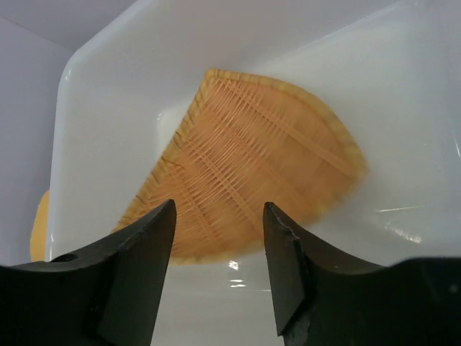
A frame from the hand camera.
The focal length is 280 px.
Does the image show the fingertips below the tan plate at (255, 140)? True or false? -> True.
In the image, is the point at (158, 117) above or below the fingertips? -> In the image, the point at (158, 117) is above the fingertips.
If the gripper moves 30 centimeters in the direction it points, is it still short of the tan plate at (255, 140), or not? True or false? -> false
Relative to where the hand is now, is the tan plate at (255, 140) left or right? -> Confirmed: right.
